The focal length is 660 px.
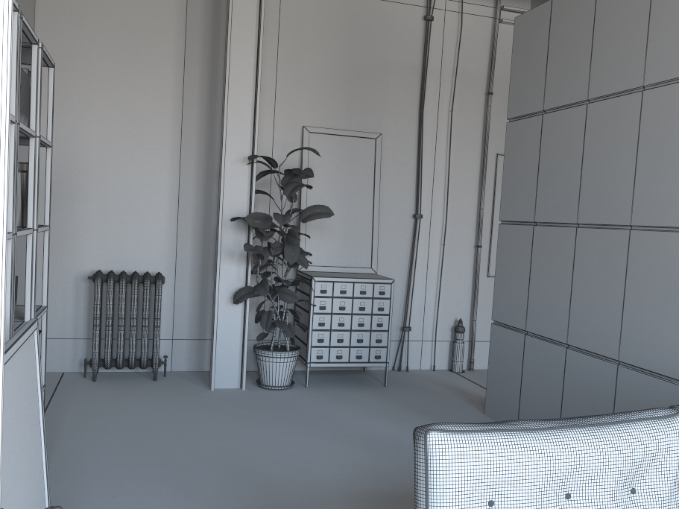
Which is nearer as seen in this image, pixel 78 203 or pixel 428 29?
pixel 78 203

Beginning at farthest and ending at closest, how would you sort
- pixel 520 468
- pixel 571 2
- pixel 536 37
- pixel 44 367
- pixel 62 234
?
pixel 62 234
pixel 536 37
pixel 571 2
pixel 44 367
pixel 520 468

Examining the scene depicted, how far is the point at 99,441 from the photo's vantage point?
14.2ft

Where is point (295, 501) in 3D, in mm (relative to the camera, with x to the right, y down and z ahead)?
(-240, 1352, 3588)

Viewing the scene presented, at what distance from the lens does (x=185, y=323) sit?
20.8 feet

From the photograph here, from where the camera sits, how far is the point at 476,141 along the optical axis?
706cm

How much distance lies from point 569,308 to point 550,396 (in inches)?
26.1

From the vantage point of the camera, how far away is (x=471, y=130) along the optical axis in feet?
23.1

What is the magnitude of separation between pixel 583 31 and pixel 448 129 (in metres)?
2.53

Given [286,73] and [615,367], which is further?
[286,73]

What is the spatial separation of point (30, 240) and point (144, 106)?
3.41m

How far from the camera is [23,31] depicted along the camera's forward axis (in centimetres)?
272

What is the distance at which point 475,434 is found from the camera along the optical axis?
2109mm

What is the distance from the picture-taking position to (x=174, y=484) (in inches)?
146

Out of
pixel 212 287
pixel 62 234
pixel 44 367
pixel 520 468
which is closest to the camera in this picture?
pixel 520 468

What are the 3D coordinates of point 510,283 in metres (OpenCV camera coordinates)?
(1.35, 0.23, 5.21)

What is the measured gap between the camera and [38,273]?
5.93m

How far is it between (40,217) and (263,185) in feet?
6.70

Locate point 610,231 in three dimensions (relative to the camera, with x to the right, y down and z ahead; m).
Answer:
(1.69, -0.14, 4.13)

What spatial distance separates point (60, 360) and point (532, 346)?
13.6 feet

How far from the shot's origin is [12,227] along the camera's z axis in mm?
2468

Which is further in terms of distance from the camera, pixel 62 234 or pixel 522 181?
pixel 62 234

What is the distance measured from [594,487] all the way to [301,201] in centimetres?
463
